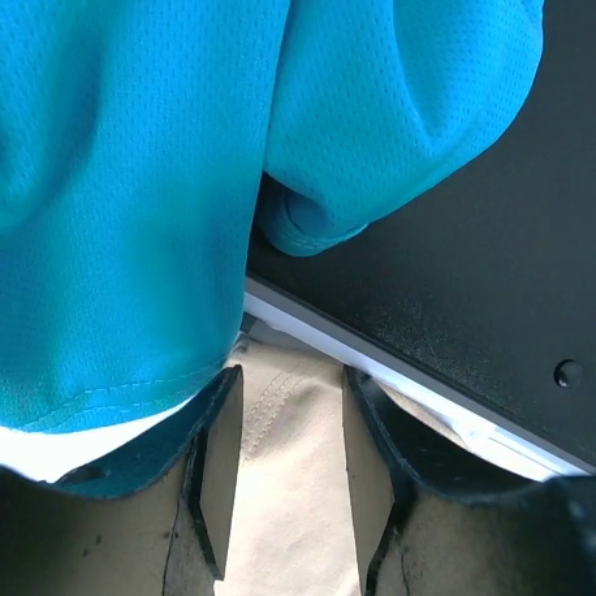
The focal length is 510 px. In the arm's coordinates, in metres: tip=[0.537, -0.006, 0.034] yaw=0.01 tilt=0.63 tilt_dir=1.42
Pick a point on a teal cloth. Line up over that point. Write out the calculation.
Teal cloth: pixel (73, 152)
Spot straight below the gripper: (289, 373)
Error right in the image ~ -0.040 m
Error up in the image ~ 0.060 m
Image right, in the arm's axes = (cos(yaw), sin(yaw)) = (cos(0.01), sin(0.01)) = (1.000, 0.010)
Image up, in the arm's axes = (-sin(yaw), cos(yaw)) = (-0.010, 1.000)
Move = error right * image right + error up * image up = -0.040 * (1.000, 0.010) + 0.060 * (-0.010, 1.000) = (-0.041, 0.060) m
New position = tip + move = (0.537, -0.006) + (-0.041, 0.060) = (0.496, 0.054) m
Distance to move = sqrt((-0.041)**2 + 0.060**2) = 0.073 m
Lined up before the move (within 0.02 m)? 0.073 >= 0.02, so no
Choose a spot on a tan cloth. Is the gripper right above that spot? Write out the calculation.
Tan cloth: pixel (293, 573)
Spot straight below the gripper: (289, 373)
Error right in the image ~ 0.003 m
Error up in the image ~ -0.090 m
Image right, in the arm's axes = (cos(yaw), sin(yaw)) = (cos(0.01), sin(0.01)) = (1.000, 0.010)
Image up, in the arm's axes = (-sin(yaw), cos(yaw)) = (-0.010, 1.000)
Move = error right * image right + error up * image up = 0.003 * (1.000, 0.010) + (-0.090) * (-0.010, 1.000) = (0.004, -0.090) m
New position = tip + move = (0.537, -0.006) + (0.004, -0.090) = (0.541, -0.096) m
Distance to move = sqrt(0.004**2 + (-0.090)**2) = 0.090 m
Lined up (within 0.02 m)? 0.090 >= 0.02, so no
